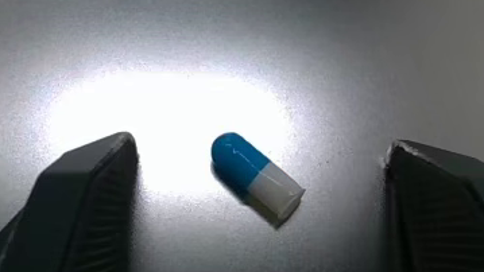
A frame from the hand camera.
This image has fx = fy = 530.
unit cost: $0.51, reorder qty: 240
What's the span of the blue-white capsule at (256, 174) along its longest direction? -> 20 mm
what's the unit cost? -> The unit cost is $0.51.
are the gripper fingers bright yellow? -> No, they're black.
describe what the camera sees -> A small two-tone object, blue at one end and whitish at the other, lies on a shiny grey surface between two dark gripper fingers.
